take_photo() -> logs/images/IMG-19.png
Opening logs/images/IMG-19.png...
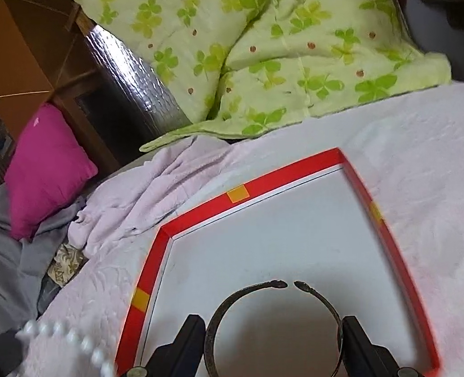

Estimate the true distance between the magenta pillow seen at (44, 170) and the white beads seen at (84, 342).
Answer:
Best guess: 61.0 cm.
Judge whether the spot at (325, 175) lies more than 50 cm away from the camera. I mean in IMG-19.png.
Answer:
nope
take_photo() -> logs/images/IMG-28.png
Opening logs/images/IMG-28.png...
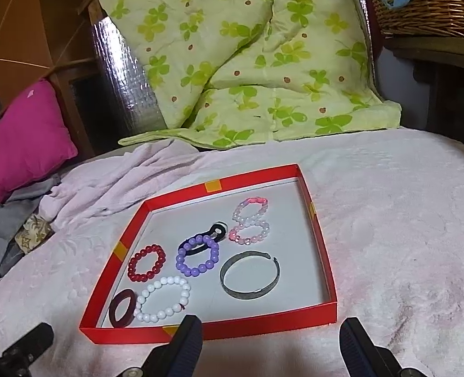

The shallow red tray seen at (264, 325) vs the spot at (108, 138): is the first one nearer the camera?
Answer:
yep
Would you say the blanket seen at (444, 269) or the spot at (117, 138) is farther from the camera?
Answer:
Farther: the spot at (117, 138)
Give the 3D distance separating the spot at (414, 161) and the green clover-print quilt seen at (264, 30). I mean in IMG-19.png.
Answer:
It comes to 61.1 cm.
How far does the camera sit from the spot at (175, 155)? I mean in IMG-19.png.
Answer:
Approximately 57.4 cm.
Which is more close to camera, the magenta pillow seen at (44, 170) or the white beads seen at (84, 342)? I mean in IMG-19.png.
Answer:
The white beads, by the look of it.
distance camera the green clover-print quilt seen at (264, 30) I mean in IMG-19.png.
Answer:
Close to 69.8 cm.
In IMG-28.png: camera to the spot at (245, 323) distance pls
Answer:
Somewhere near 20.3 cm.
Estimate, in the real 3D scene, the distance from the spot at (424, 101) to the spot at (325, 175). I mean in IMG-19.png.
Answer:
28.0 cm
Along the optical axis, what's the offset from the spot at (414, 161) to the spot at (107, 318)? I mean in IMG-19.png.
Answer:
Roughly 6.1 cm.
